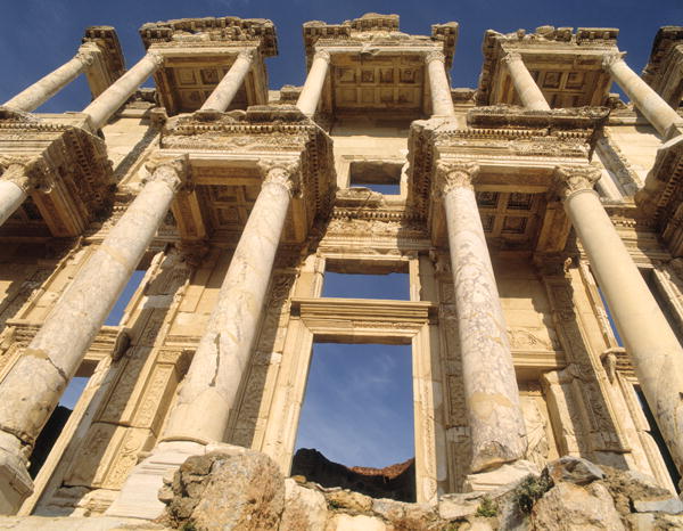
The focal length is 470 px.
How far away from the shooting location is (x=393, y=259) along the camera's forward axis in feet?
42.6

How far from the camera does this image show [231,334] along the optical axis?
7.46 m

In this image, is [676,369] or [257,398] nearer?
[676,369]

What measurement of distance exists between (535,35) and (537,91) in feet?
17.5

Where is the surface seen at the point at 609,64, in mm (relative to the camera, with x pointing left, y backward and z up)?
(-10110, -17734, 7577)

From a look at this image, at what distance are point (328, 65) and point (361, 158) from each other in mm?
4038

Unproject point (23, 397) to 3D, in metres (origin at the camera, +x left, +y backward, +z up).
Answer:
(4.38, -6.48, -1.81)

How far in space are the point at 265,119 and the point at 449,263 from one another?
6101 millimetres

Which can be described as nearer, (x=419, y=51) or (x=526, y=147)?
(x=526, y=147)

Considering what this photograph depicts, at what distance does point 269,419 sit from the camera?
31.1ft

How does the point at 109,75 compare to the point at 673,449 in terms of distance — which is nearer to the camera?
the point at 673,449

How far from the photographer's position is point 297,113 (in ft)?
39.5

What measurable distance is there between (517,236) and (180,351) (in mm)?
9377

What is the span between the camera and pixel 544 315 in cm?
1164

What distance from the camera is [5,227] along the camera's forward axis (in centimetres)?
1395

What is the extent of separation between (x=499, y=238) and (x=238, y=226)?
299 inches

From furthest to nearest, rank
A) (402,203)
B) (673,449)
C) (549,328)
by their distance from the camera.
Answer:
(402,203) > (549,328) > (673,449)

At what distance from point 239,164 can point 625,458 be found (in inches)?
405

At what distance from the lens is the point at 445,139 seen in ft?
38.2

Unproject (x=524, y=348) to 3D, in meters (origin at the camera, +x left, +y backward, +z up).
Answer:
(-4.24, -10.91, -1.91)

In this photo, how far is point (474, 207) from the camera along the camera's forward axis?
9945 mm

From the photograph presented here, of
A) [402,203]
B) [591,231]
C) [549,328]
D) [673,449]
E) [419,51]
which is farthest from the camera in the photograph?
[419,51]

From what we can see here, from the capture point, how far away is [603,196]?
16047mm
